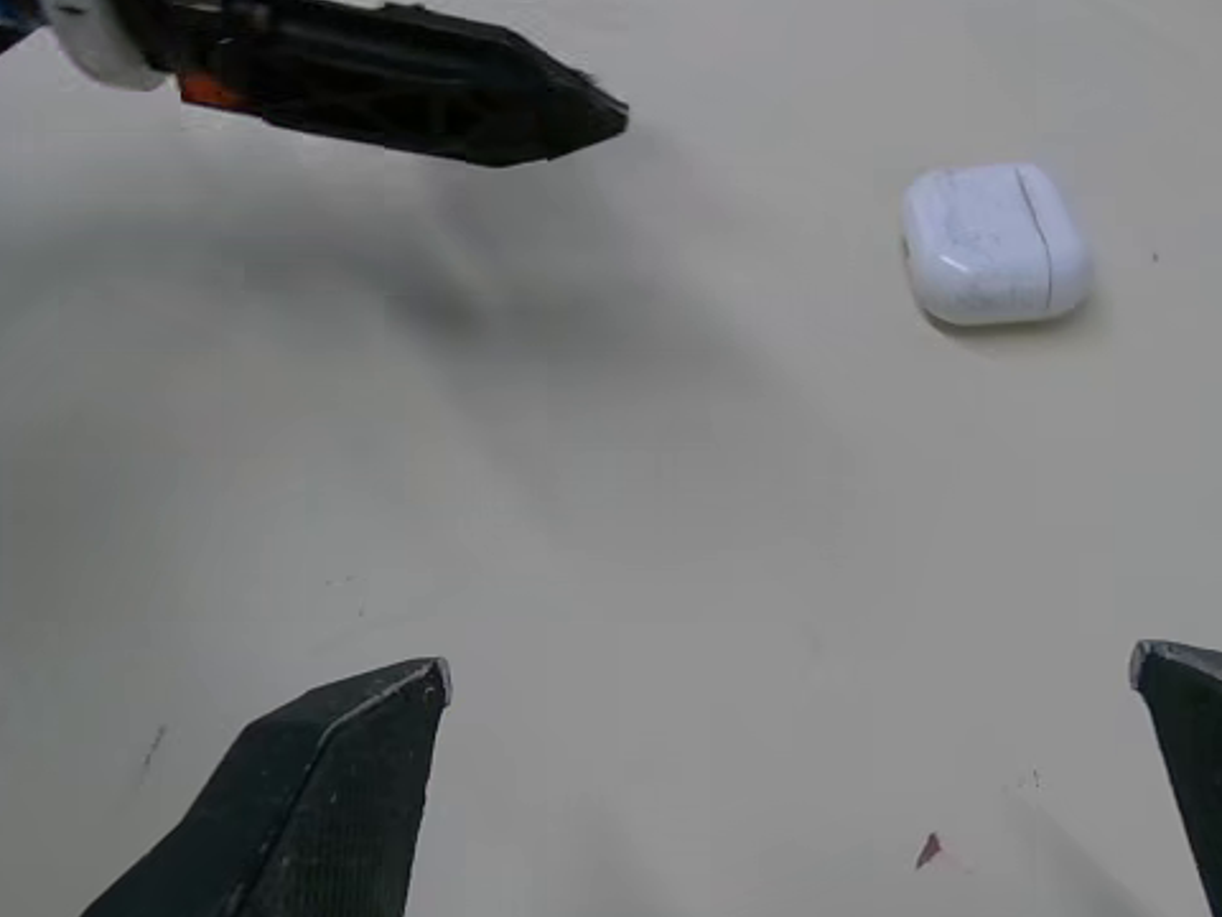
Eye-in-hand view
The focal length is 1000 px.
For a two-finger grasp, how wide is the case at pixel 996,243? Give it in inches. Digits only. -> 1.8
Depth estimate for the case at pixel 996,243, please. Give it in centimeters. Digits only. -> 25.9
